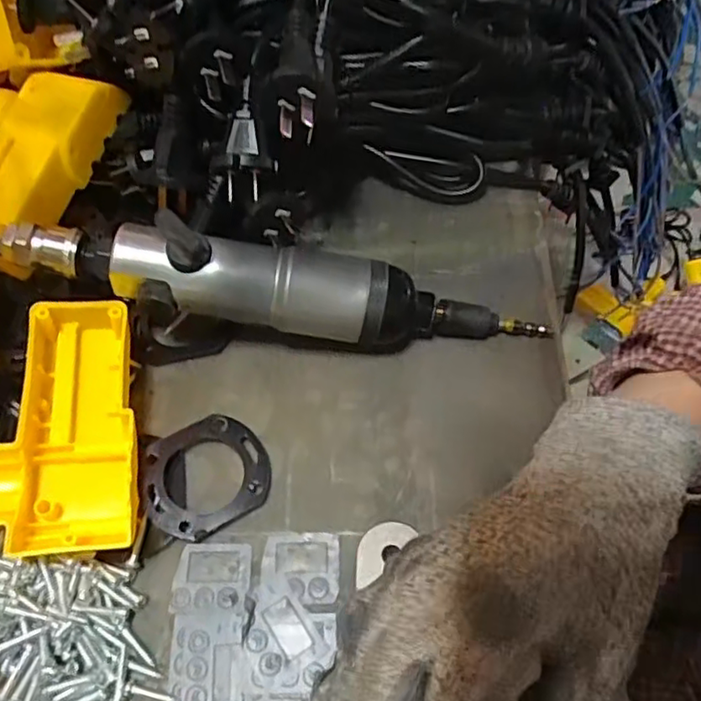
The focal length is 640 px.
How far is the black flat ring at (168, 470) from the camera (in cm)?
29.5
